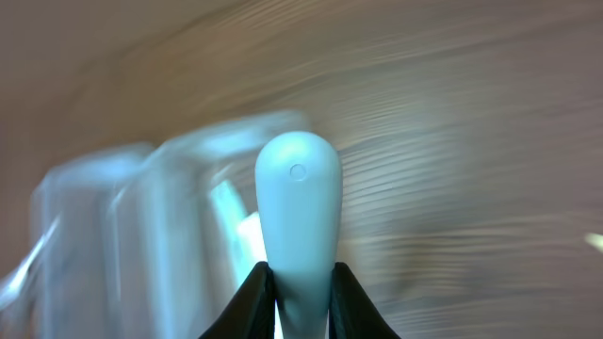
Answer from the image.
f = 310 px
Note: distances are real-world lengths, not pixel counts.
The estimated distance from the point at (536, 219) to the point at (439, 191) is 9.8 centimeters.
The scene depth at the point at (406, 76) is 37.9 centimeters.
When the point at (536, 219) and the point at (194, 99) are compared by distance to the camera, the closer is the point at (536, 219).
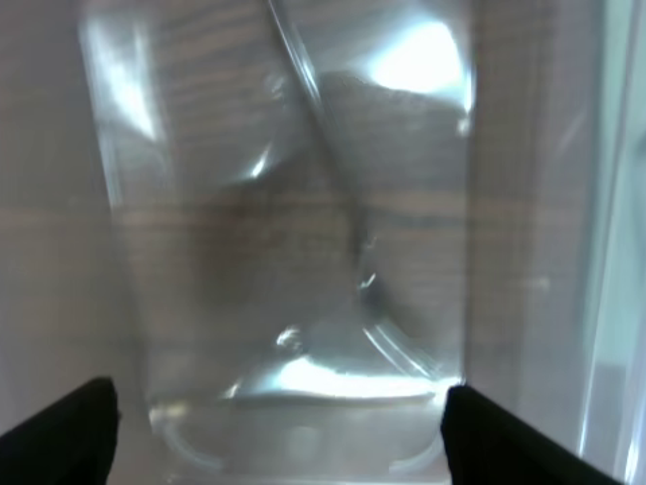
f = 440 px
The estimated distance from the point at (108, 429) to the point at (299, 84) is 14.5 centimeters.
The scene depth at the point at (108, 429) is 8.7 centimeters.
